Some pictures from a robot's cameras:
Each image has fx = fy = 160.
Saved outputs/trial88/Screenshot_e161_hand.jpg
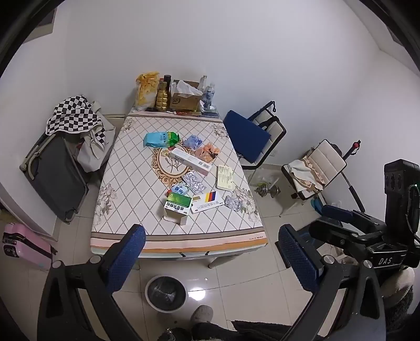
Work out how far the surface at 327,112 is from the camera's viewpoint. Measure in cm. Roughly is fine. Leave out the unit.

145

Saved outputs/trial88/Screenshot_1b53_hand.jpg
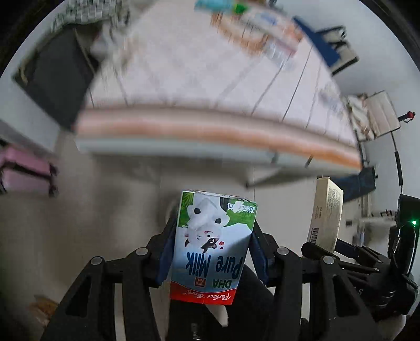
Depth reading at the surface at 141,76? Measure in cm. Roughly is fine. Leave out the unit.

20

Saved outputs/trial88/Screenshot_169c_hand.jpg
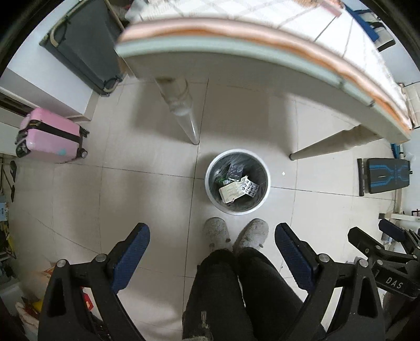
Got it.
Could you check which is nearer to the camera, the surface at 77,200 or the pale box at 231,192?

pale box at 231,192

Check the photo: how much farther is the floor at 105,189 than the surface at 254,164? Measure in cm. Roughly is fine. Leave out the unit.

21

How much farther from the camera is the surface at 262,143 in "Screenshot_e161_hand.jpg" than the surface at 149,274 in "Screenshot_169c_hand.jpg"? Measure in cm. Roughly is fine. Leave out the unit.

43

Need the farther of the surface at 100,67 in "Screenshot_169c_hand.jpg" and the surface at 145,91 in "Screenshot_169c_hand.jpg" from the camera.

surface at 145,91 in "Screenshot_169c_hand.jpg"

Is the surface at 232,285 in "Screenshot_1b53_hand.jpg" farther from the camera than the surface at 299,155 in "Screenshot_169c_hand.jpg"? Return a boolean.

false

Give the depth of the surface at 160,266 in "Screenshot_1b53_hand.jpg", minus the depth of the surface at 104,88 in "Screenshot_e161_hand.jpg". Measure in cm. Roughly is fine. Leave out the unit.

-91

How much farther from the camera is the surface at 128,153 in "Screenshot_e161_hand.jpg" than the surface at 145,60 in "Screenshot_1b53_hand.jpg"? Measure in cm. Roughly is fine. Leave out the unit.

54

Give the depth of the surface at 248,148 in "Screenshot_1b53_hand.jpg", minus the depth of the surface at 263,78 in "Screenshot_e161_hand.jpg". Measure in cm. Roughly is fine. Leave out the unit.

-95

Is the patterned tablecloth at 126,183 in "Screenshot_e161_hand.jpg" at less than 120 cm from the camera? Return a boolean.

true

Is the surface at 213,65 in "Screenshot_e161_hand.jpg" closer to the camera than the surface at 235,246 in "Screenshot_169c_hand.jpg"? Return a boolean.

false

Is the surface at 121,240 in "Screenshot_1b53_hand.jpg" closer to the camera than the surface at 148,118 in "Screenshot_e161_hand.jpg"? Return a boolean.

true

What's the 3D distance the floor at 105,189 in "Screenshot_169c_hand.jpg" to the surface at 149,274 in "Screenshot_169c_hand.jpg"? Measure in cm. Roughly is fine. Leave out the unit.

64

